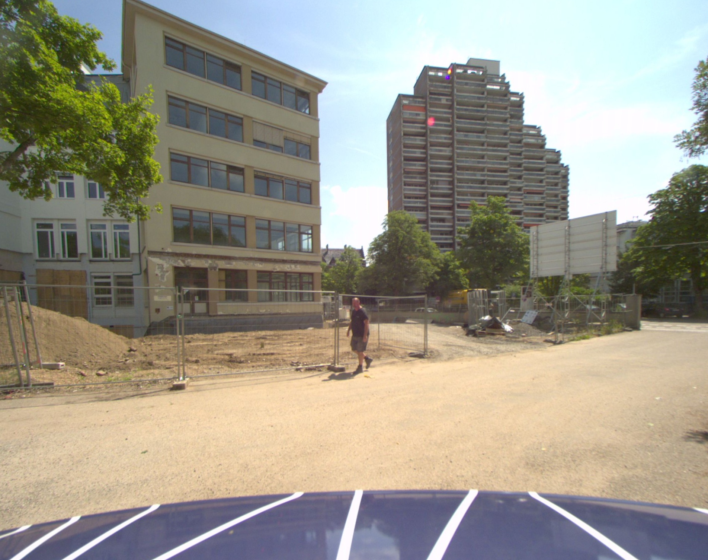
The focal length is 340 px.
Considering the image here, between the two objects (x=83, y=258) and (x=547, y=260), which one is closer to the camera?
(x=547, y=260)

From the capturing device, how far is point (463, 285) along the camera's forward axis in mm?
58002

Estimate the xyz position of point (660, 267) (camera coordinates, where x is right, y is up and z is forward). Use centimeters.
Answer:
(3107, 121, 3413)

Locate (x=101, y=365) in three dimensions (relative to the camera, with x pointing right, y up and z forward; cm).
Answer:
(-762, -262, 1014)

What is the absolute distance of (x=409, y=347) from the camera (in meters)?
14.5

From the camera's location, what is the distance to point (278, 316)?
1100 inches

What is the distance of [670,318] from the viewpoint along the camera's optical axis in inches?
1139

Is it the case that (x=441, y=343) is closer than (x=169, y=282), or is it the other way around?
(x=441, y=343)

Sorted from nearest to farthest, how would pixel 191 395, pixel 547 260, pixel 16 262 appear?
pixel 191 395 → pixel 547 260 → pixel 16 262

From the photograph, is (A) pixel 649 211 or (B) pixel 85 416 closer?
(B) pixel 85 416

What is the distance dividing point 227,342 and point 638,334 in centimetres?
1985

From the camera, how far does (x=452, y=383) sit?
24.0ft

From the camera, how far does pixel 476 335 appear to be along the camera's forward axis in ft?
56.5

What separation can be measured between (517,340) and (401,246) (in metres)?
26.1

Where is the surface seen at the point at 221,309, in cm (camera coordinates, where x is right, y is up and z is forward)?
(-984, -233, 2536)

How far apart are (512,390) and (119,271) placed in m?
30.8

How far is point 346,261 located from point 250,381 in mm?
43032

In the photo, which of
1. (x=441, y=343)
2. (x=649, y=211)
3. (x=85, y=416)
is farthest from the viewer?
(x=649, y=211)

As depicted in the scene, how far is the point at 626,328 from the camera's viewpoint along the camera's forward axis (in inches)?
695

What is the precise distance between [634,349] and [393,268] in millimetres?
30304

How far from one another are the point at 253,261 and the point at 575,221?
74.3 ft

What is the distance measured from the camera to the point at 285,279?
28699mm

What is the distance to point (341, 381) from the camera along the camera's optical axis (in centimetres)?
770
